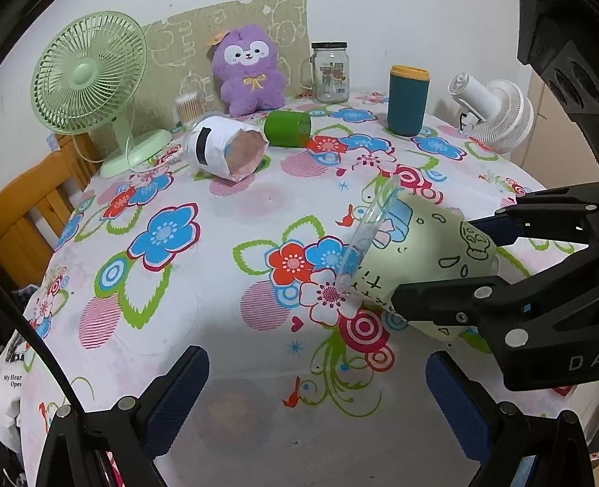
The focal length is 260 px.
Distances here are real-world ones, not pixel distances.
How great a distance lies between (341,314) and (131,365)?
15.2cm

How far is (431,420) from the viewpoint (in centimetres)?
10.0

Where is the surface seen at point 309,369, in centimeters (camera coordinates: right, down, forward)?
(0.5, 6.9, 13.2)

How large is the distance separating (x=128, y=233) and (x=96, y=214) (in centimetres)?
12.5

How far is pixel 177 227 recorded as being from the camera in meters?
0.240

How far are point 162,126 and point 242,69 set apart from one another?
0.238m

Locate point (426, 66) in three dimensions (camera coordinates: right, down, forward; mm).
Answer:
(382, -577, 615)

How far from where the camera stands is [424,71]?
276mm

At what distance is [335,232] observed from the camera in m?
0.209

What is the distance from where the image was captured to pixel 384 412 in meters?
0.109

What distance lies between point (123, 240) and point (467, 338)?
32.8 cm

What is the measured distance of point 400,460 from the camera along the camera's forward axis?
88 millimetres

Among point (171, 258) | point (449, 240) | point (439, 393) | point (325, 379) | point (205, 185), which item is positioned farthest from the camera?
point (205, 185)

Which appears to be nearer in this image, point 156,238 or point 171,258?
point 171,258

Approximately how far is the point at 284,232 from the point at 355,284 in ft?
0.329

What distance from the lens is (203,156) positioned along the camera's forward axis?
0.854 feet

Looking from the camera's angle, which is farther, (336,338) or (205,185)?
(205,185)

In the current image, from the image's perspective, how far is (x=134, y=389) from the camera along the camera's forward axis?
0.420ft

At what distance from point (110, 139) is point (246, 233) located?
55.2cm

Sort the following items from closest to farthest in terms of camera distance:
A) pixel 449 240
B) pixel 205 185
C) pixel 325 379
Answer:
1. pixel 449 240
2. pixel 325 379
3. pixel 205 185

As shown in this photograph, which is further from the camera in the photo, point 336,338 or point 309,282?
point 309,282

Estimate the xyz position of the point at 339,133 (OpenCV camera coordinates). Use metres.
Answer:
(0.057, -0.166, 0.363)

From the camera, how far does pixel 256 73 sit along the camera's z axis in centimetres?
44.0
